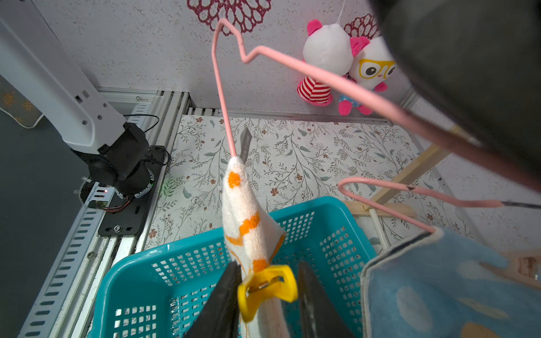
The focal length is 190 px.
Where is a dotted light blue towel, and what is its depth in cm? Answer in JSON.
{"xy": [429, 292], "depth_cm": 24.8}
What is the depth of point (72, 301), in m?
0.291
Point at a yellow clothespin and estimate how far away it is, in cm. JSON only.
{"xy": [262, 285], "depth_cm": 9.0}
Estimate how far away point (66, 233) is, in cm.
34.2
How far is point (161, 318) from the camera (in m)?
0.286
